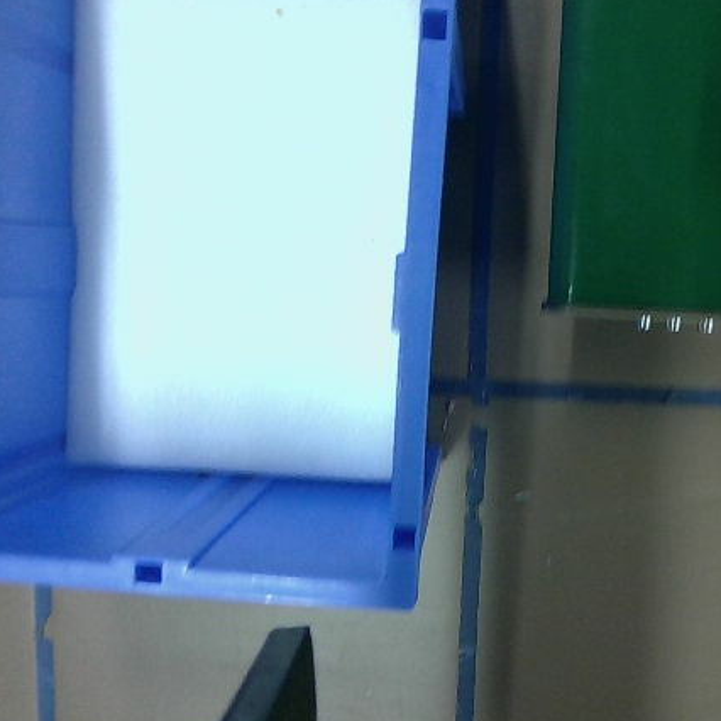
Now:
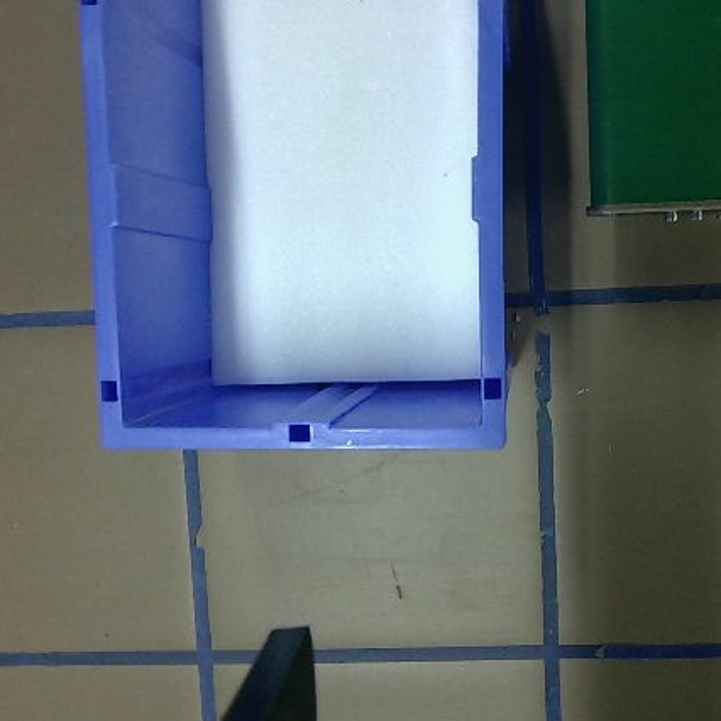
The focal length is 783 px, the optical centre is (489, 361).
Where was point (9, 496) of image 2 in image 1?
out of view
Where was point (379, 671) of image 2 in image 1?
hidden
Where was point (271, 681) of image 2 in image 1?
on the gripper
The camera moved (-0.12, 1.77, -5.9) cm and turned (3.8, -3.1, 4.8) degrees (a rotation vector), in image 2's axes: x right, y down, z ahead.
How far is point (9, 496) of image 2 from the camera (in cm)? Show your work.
Match in image 1: out of view, so can't triangulate
Depth by eye ≈ 54.8 cm
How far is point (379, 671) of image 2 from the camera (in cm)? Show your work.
Match in image 1: hidden, so can't triangulate
Depth by eye ≈ 54.3 cm
